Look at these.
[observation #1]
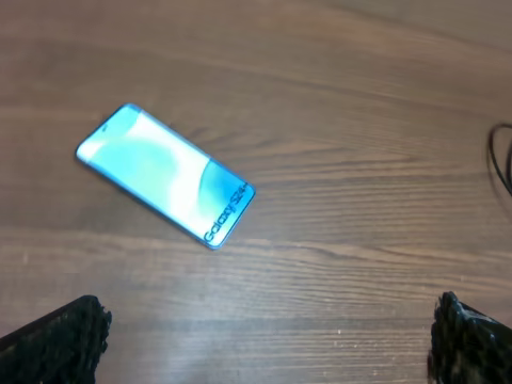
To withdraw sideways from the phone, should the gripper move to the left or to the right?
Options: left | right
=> right
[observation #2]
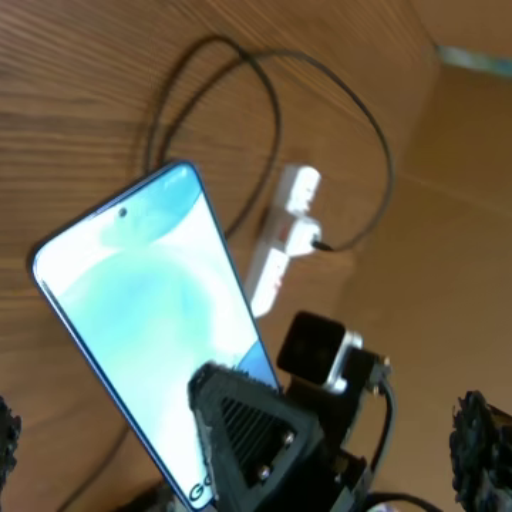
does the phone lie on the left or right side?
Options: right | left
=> left
